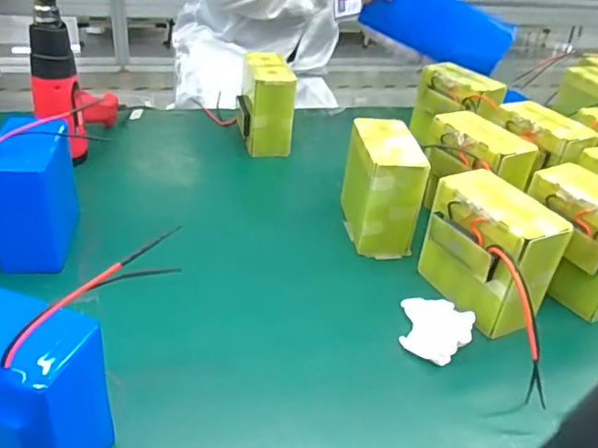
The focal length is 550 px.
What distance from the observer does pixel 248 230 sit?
82.3 cm

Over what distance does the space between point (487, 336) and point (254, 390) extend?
0.935 ft

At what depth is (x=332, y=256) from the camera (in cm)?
76.7

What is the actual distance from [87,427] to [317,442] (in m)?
0.210

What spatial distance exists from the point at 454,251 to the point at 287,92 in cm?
41.8

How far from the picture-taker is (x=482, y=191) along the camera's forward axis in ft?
2.143

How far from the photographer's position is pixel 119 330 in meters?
0.600

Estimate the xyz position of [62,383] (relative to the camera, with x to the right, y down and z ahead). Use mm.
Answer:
(-168, 114, 388)

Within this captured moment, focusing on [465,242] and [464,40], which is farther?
[464,40]

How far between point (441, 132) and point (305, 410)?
469 mm

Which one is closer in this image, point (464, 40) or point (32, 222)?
point (32, 222)

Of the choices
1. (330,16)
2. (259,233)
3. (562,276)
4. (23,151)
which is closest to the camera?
(23,151)

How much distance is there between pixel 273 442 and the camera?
51.6cm

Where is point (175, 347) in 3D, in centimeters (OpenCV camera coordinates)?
(-13.2, 13.2, 58.7)

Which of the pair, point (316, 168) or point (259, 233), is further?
point (316, 168)

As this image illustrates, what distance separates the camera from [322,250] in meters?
0.783

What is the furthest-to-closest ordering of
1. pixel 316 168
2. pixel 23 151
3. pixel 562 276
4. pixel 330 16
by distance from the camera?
pixel 330 16
pixel 316 168
pixel 562 276
pixel 23 151

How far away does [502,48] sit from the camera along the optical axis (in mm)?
1047

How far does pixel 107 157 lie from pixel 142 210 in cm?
15.5

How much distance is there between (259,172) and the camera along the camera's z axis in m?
0.999

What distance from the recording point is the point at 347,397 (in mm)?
573

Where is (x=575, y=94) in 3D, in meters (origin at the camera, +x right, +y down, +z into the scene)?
(0.543, -0.256, 1.115)

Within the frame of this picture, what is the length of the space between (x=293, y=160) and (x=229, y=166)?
0.122 m
